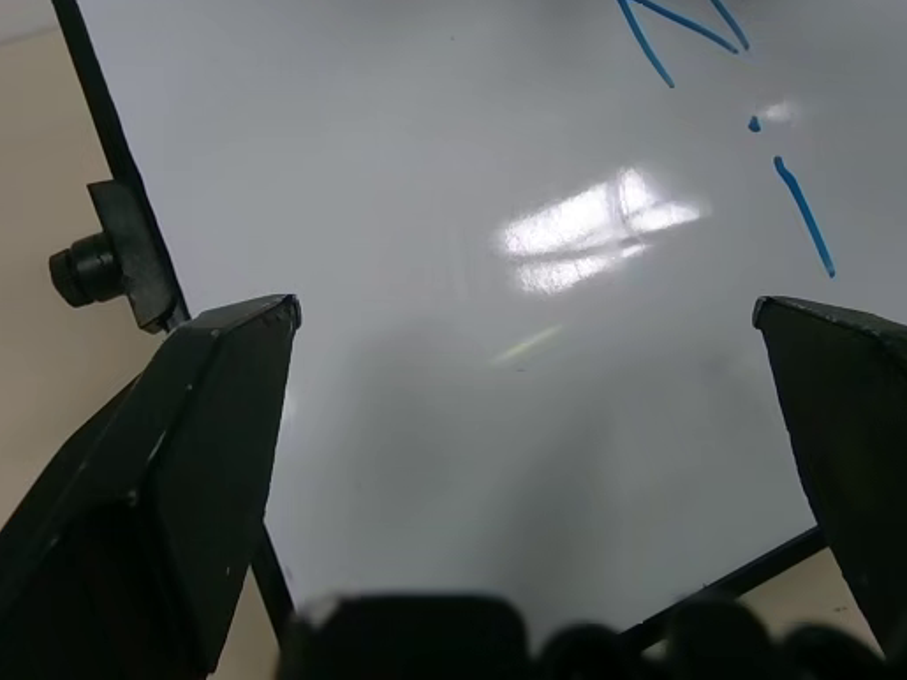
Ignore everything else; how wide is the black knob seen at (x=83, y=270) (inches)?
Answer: around 0.5 in
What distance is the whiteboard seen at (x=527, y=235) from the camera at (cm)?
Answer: around 15.7 cm
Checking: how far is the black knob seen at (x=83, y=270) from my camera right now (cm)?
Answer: around 14.2 cm
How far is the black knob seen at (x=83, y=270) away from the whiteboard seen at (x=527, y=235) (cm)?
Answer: around 9.4 cm
